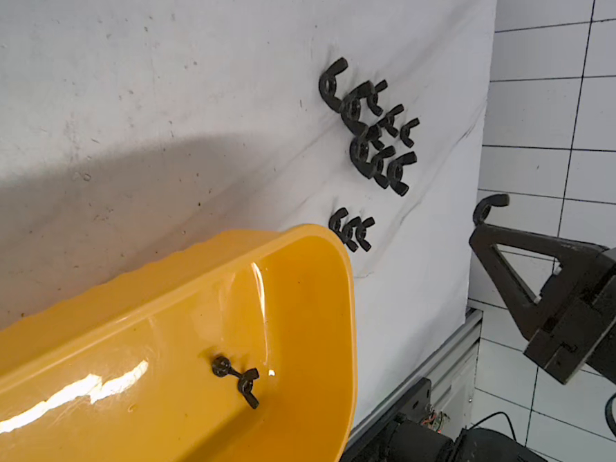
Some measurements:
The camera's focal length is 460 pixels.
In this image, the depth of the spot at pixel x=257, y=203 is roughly 31 centimeters.
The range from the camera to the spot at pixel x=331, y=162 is 37 centimeters.
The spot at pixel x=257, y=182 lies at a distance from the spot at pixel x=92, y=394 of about 15 centimeters.
